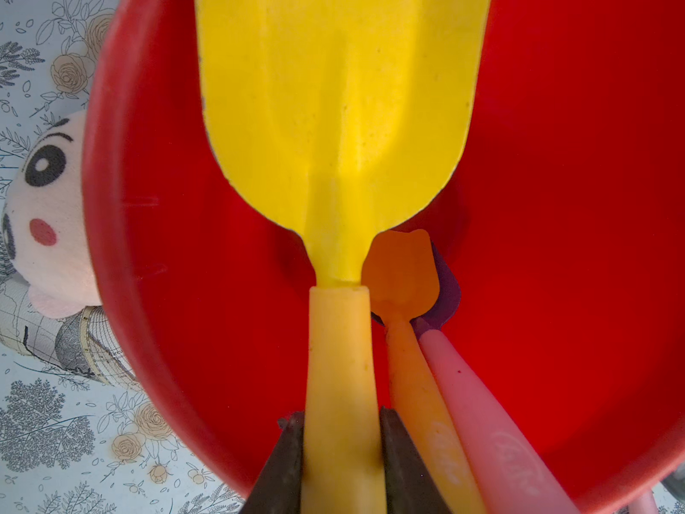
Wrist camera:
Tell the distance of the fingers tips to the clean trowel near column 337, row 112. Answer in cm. ~9.4 cm
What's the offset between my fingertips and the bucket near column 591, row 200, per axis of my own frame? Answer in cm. right: 12.0 cm, then up: 4.9 cm, then forward: 7.2 cm
